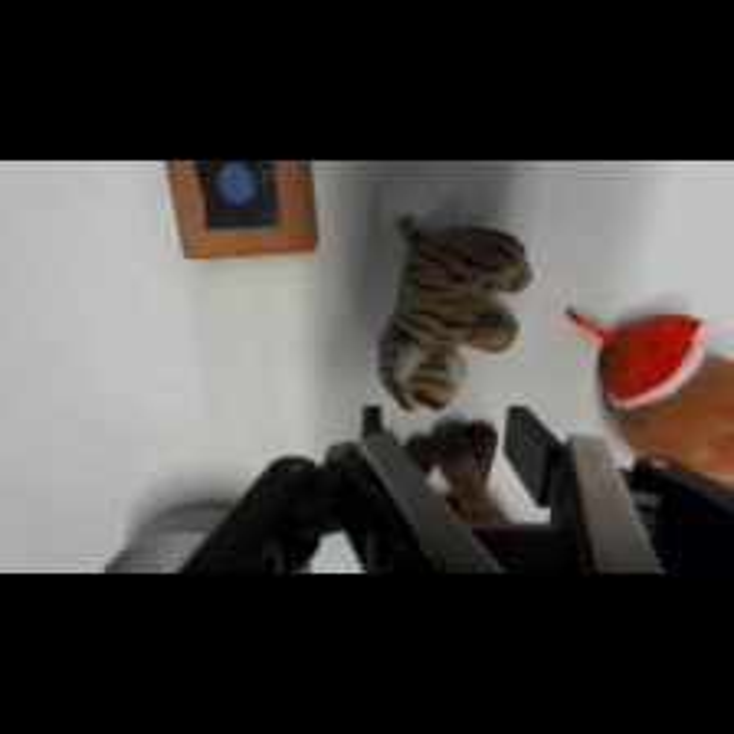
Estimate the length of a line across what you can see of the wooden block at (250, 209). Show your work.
Actual size ~ 8.9 cm
Edge pixels: (178, 209), (312, 209)
Size in pixels = 312 - 178 = 134 px
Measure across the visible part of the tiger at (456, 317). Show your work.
Actual size ~ 12.7 cm
Edge pixels: (442, 409), (470, 228)
Size in pixels = sqrt((470 - 442)**2 + (409 - 228)**2) = 183 px
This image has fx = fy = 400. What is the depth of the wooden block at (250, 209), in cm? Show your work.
Distance from the camera = focal length * actual size / size in pixels = 400 * 8.9 / 134 = 26.6 cm
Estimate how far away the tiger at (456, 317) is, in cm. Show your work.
Distance from the camera = focal length * actual size / size in pixels = 400 * 12.7 / 183 = 27.8 cm
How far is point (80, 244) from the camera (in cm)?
30.4
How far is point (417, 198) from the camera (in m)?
0.295
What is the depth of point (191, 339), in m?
0.329
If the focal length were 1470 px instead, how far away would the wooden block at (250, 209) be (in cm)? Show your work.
Distance from the camera = focal length * actual size / size in pixels = 1470 * 8.9 / 134 = 97.6 cm
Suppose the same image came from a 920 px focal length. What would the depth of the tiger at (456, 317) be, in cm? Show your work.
Distance from the camera = focal length * actual size / size in pixels = 920 * 12.7 / 183 = 63.8 cm
